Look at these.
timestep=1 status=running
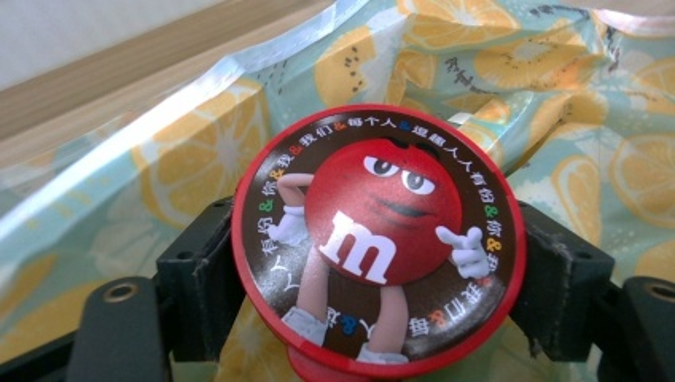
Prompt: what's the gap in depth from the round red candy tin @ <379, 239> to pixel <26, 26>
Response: ~64 millimetres

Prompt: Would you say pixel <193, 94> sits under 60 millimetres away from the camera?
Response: no

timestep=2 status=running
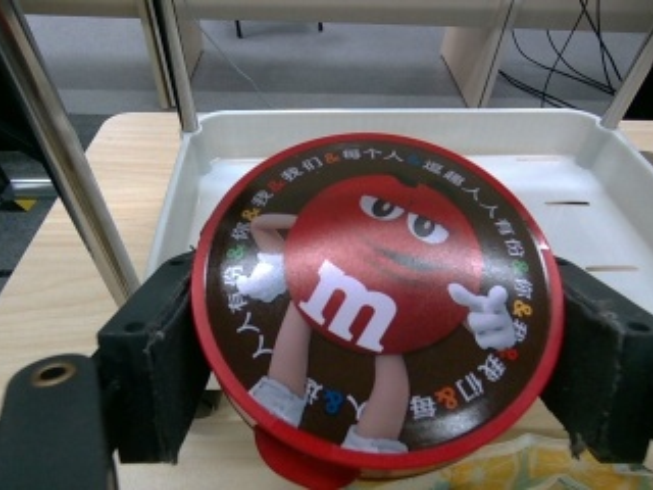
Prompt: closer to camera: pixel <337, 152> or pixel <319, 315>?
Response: pixel <319, 315>

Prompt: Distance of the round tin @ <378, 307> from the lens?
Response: ~76 millimetres

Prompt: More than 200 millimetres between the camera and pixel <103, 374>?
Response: no

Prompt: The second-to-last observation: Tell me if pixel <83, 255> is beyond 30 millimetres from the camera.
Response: yes

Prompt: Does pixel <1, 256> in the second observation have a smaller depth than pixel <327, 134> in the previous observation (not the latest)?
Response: no

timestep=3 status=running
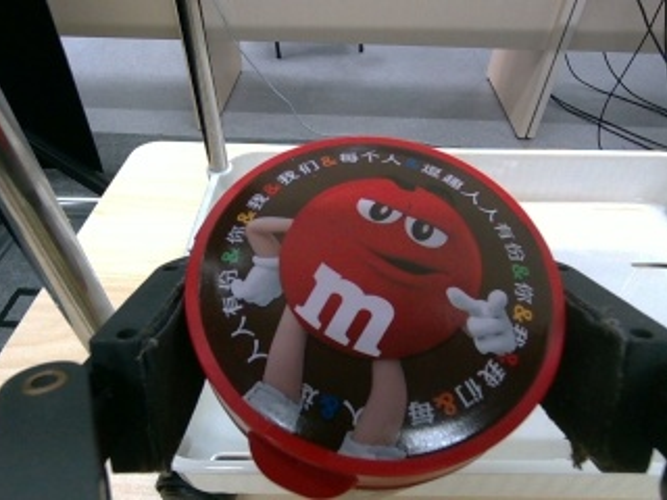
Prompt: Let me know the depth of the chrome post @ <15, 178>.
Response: ~94 millimetres

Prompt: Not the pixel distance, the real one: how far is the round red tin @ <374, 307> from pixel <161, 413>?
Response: ~38 millimetres

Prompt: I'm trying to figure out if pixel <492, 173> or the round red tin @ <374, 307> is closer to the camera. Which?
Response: the round red tin @ <374, 307>

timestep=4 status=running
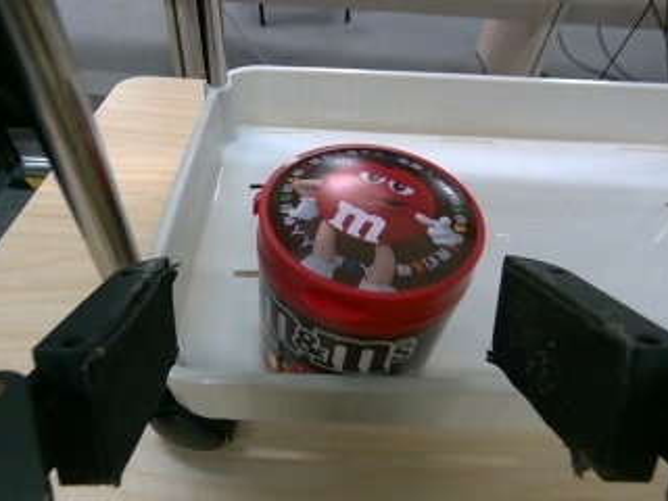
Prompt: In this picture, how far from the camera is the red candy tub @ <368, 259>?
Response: ~117 millimetres

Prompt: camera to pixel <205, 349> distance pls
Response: ~177 millimetres

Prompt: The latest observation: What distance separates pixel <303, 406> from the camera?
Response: ~141 millimetres

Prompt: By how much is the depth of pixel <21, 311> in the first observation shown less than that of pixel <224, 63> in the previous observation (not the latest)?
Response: 1749 millimetres

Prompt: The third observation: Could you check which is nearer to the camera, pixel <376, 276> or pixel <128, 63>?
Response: pixel <376, 276>

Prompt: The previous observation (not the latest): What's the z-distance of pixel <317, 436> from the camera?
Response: ~65 millimetres

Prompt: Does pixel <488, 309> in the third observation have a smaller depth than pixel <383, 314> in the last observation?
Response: yes

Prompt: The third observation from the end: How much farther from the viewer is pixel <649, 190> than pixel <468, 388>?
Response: ~228 millimetres

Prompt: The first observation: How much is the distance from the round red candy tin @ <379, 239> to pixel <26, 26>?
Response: ~154 millimetres

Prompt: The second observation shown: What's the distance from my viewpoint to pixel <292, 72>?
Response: ~1926 millimetres

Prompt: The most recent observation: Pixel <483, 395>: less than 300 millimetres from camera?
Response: yes

